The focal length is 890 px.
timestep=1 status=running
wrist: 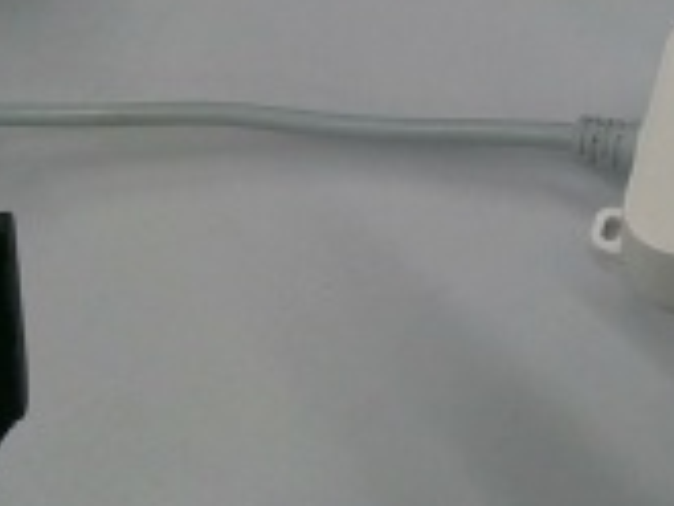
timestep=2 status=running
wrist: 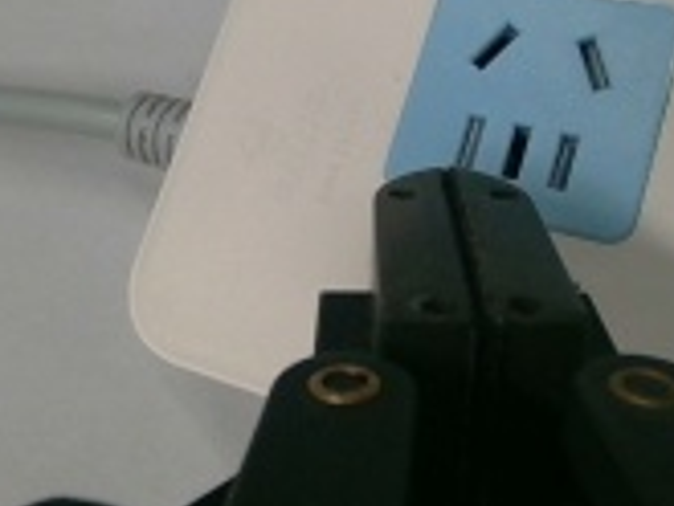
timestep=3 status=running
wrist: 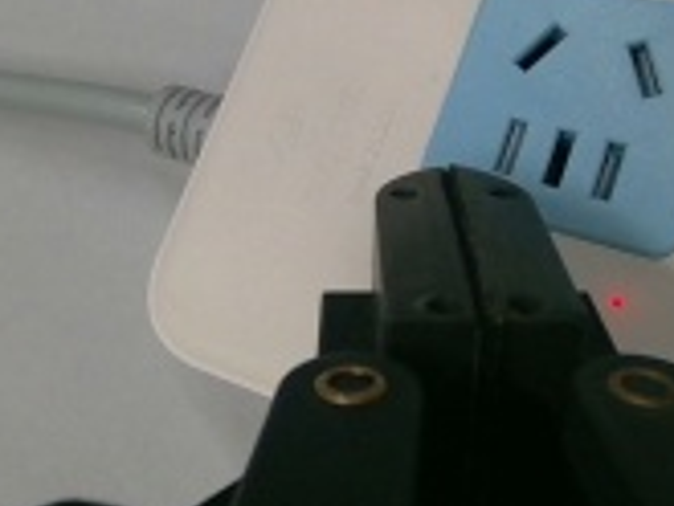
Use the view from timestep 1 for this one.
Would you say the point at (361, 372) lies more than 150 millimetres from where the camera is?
Yes.
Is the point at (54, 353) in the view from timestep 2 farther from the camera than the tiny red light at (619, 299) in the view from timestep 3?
Yes.
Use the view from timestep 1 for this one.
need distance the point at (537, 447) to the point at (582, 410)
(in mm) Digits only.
13
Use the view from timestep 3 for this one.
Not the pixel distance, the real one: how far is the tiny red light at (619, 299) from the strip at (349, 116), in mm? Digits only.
43
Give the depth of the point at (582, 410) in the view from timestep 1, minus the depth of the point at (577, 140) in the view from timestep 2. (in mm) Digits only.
88
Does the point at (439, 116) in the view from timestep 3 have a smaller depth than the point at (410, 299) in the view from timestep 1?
Yes.
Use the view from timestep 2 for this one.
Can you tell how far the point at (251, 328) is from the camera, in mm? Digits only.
123
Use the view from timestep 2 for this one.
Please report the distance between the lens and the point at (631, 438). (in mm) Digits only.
64
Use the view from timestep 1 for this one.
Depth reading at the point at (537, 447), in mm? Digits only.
203
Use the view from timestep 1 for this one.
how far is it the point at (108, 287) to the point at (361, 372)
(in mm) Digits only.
85
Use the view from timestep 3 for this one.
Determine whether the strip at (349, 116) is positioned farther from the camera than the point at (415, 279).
Yes.
